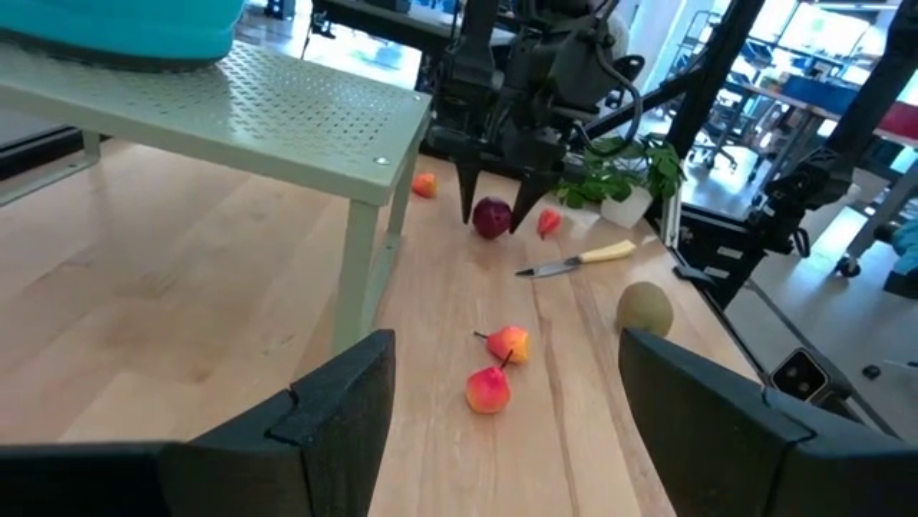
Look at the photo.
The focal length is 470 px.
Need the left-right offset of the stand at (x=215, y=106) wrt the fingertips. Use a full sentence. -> With respect to the gripper tips, the lateral displacement of the stand at (x=215, y=106) is 14.5 centimeters left.
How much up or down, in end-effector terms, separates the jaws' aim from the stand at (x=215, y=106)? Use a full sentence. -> In the gripper's frame, the stand at (x=215, y=106) sits relative to its pointing line, up or down, at 5.0 centimeters up.
